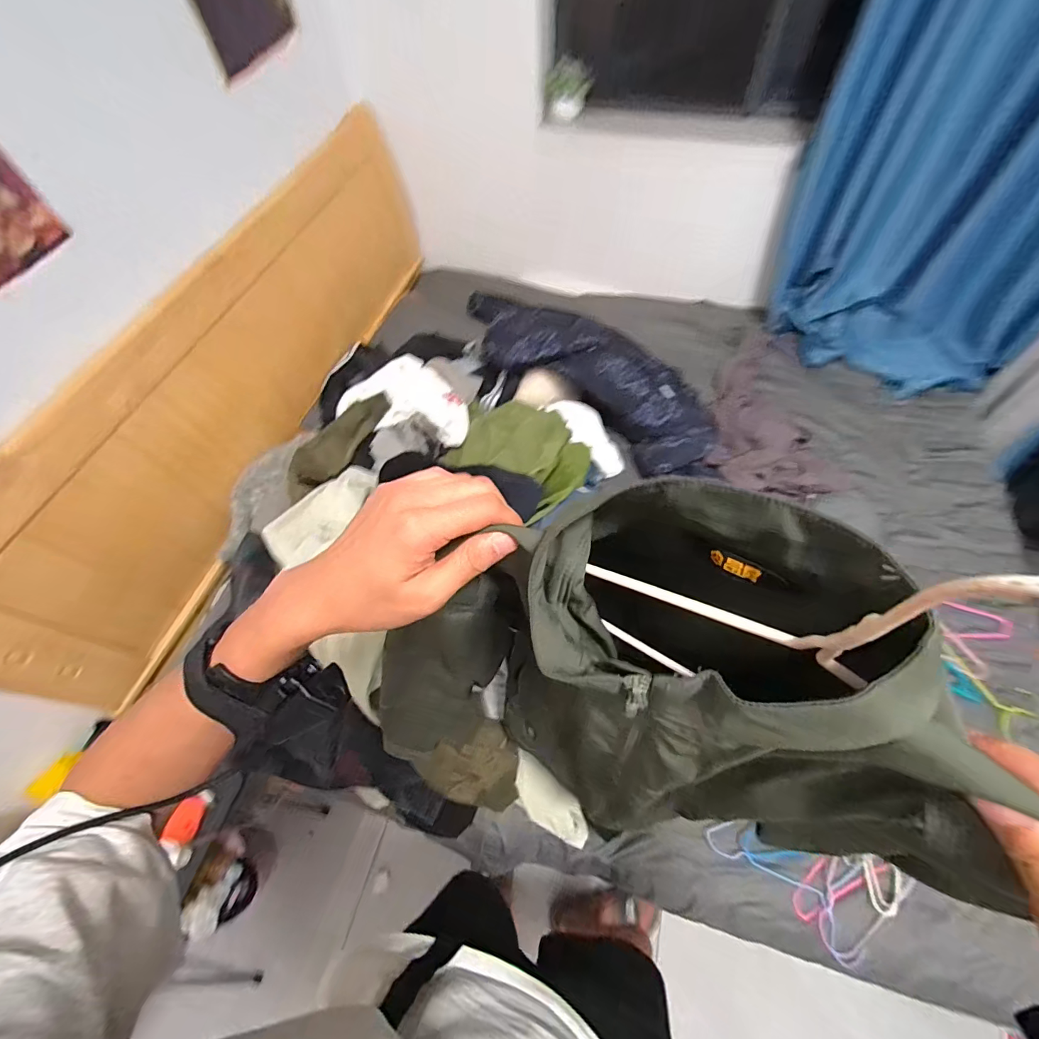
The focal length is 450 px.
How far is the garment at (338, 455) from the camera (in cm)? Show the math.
Edge pixels: (287, 483), (389, 408)
True size ≈ 32.5 cm
Apparent size = √((389 − 287)² + (483 − 408)²) = 127 px
Depth = focal length × true size ÷ apparent size = 450 × 32.5 ÷ 127 = 115.2 cm
